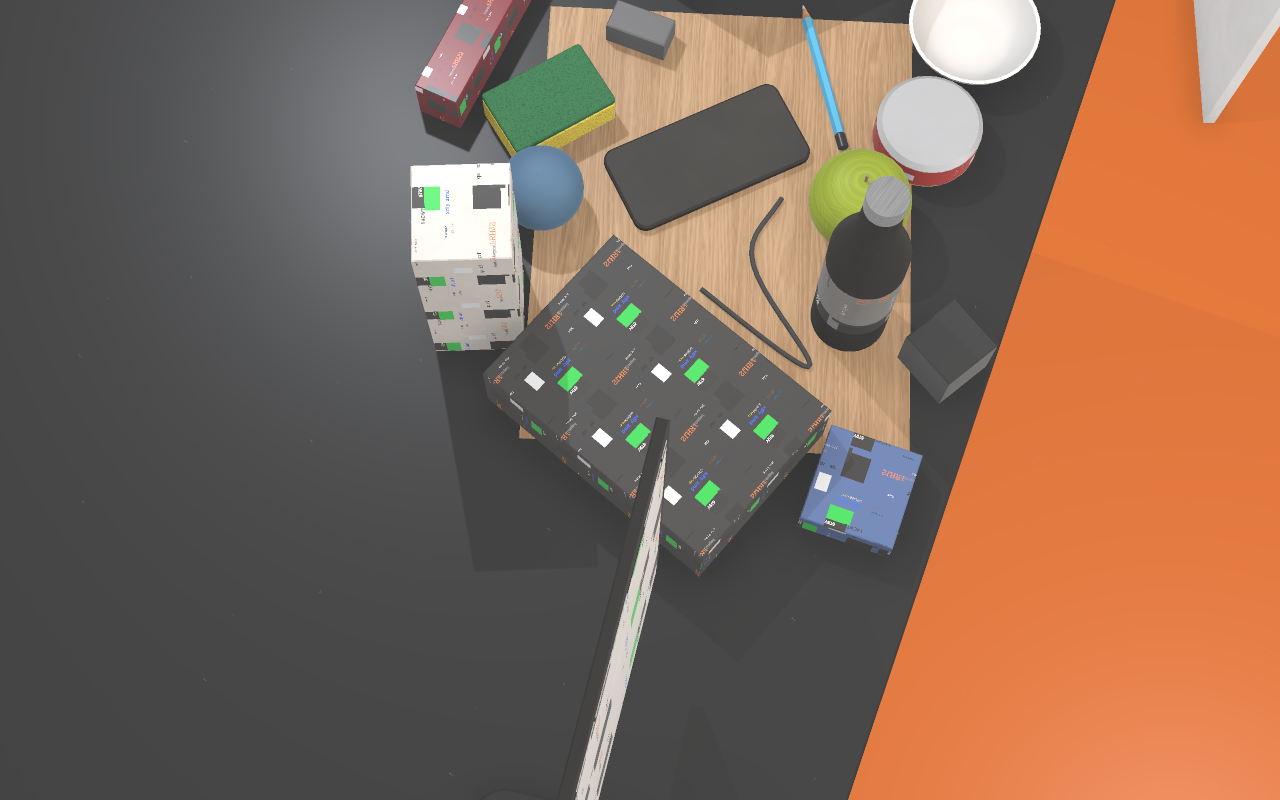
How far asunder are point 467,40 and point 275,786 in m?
0.598

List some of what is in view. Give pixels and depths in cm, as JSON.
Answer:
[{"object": "phone", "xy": [706, 157], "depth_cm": 151.3}, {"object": "bowl", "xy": [975, 37], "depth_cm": 155.3}]

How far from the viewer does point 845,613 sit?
4.623 ft

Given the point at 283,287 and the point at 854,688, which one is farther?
the point at 283,287

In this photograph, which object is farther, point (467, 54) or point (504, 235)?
point (467, 54)

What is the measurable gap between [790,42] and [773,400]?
338mm

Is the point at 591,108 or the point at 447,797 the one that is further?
the point at 591,108

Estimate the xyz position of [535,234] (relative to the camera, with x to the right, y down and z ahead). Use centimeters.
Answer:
(-8.3, -13.2, 150.0)

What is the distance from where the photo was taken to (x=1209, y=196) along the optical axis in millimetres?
2420

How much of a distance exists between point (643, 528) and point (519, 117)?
587 mm

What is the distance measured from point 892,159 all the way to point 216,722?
0.677m

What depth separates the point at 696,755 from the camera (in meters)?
1.376

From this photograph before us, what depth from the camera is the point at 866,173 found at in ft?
4.717

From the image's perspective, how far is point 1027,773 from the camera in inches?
86.36

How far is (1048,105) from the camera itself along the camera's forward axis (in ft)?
5.050

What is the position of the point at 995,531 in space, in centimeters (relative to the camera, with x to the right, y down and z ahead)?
(43.2, 16.0, 228.2)

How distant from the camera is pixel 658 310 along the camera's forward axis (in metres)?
1.413

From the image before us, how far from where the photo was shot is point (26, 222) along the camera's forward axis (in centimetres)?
149.8
